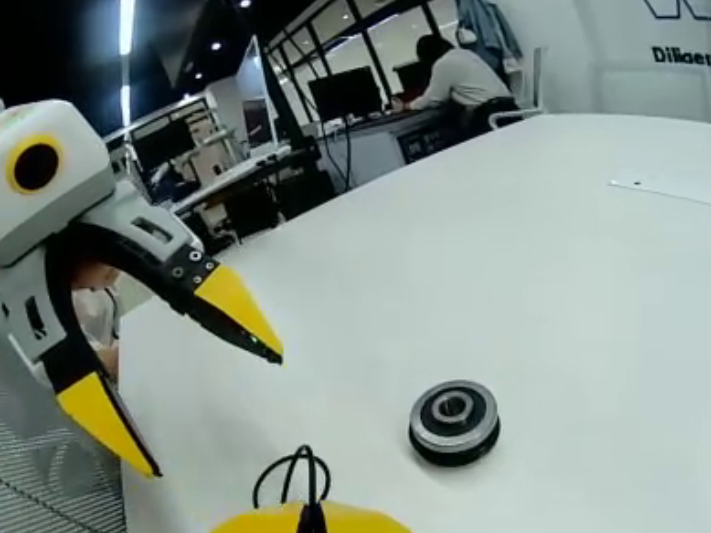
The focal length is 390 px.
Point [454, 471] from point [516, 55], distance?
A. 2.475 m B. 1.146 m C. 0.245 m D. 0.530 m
A
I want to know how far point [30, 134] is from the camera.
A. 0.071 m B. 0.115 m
B
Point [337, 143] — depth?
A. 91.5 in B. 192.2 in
A
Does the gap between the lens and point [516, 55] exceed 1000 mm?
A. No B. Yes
B
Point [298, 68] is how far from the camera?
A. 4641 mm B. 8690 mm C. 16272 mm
A
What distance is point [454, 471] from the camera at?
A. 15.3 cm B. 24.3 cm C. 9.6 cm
A
